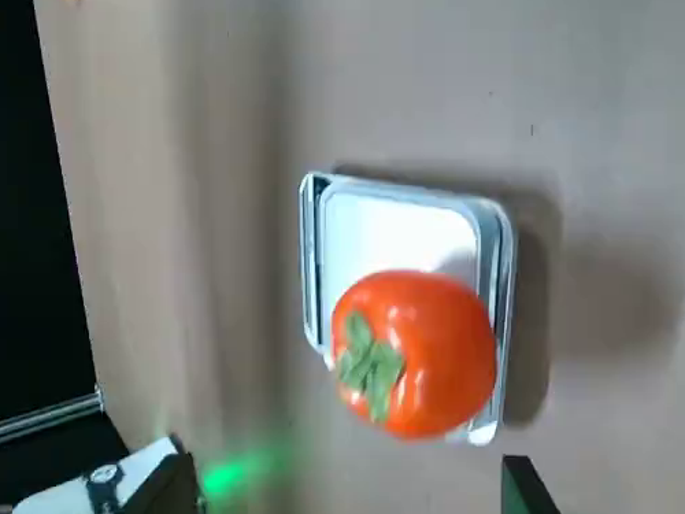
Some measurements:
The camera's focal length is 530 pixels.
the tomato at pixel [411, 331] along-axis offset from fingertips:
0.08 m
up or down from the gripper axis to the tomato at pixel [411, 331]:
up
